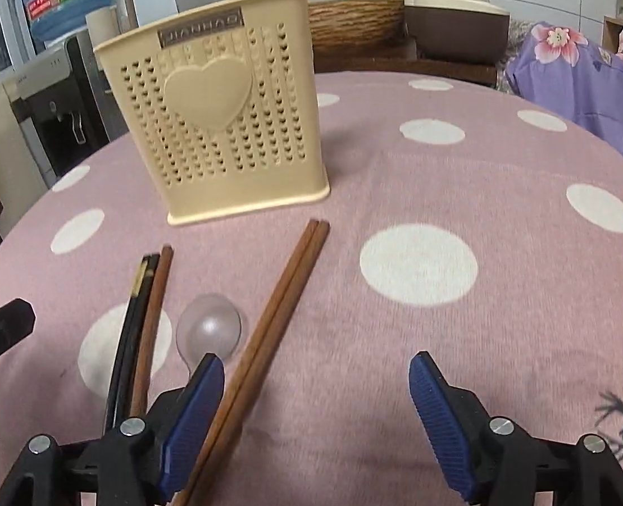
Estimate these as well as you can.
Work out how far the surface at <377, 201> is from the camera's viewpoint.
9.9 inches.
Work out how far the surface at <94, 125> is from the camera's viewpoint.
29.4 inches.
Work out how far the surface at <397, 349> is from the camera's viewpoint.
6.2 inches.
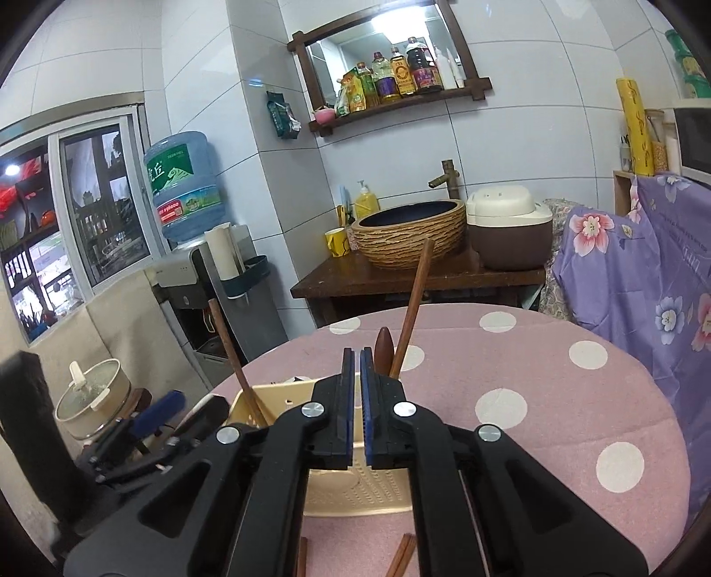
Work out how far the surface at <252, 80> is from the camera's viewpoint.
29.0 inches.
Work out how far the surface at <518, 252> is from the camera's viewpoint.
22.3 inches.
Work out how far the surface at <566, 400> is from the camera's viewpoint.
10.0 inches.
